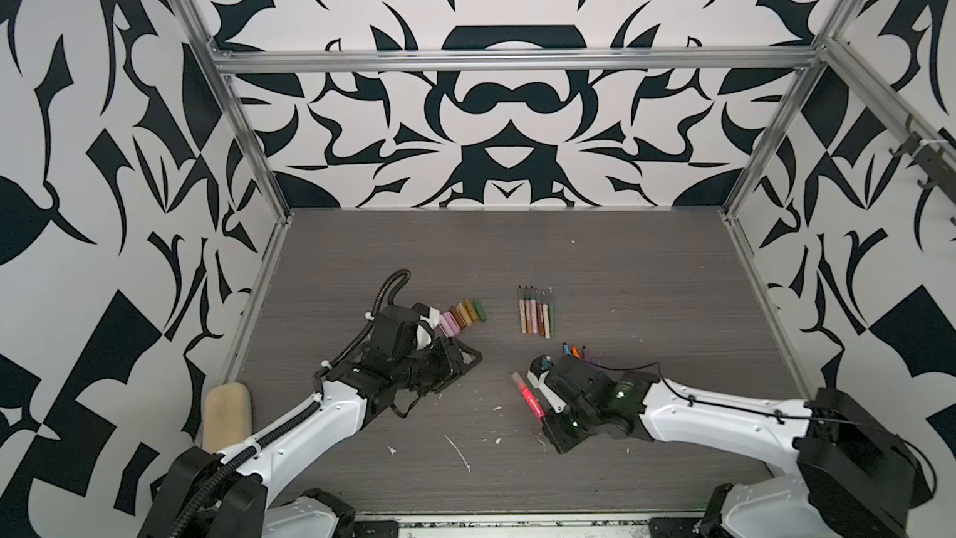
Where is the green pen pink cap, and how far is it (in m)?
(552, 314), 1.024 m
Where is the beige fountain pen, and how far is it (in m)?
(521, 308), 1.036 m
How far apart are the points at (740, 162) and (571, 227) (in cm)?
43.6
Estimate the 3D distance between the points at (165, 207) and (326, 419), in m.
0.557
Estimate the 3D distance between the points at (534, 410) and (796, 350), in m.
0.618
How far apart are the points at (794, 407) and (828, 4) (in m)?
0.819
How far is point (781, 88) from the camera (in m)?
1.016
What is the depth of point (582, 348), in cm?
97.6
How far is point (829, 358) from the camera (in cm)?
92.6
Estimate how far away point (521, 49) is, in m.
0.952
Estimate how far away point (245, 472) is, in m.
0.442
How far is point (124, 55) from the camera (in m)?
0.742
